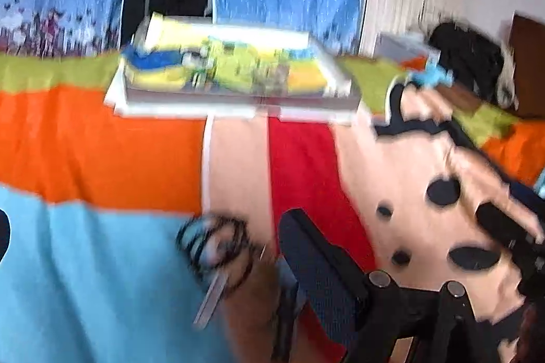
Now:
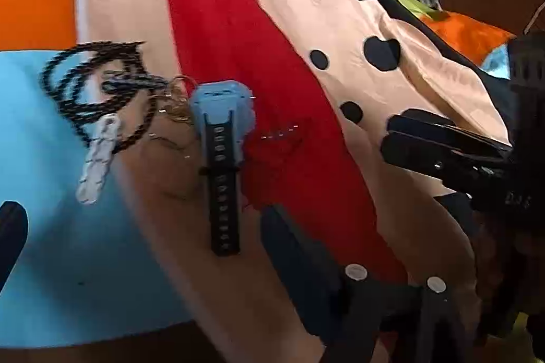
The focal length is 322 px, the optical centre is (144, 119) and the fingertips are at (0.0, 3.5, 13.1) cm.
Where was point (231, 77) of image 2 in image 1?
[309, 243]
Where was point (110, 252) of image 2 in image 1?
[209, 356]
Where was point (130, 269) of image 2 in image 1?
out of view
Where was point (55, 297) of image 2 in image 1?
out of view
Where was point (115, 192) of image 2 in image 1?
[218, 321]
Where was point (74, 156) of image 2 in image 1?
[195, 296]
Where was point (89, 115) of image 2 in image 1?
[207, 268]
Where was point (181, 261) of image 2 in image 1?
out of view
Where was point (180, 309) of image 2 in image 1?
out of view
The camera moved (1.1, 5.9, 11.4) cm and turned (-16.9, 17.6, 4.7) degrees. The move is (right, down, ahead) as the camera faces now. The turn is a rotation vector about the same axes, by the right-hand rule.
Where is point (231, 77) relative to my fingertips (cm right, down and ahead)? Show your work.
In image 1: (309, 243)
Lens distortion: too large to triangulate
Depth by eye ~ 26.6 cm
Right of the camera ~ 7.4 cm
Down from the camera ~ -3.5 cm
Offset = (right, down, depth) - fingertips = (7.4, -3.5, 26.6) - (0.0, 3.5, 13.1) = (7.4, -7.0, 13.5) cm
Between the fingers? no
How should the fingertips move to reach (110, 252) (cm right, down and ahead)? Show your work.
In image 1: (209, 356)
Lens distortion: too large to triangulate
Depth by eye ~ 16.0 cm
Right of the camera ~ -1.8 cm
Down from the camera ~ 7.1 cm
Offset = (right, down, depth) - fingertips = (-1.8, 7.1, 16.0) - (0.0, 3.5, 13.1) = (-1.8, 3.6, 2.9) cm
Between the fingers? no
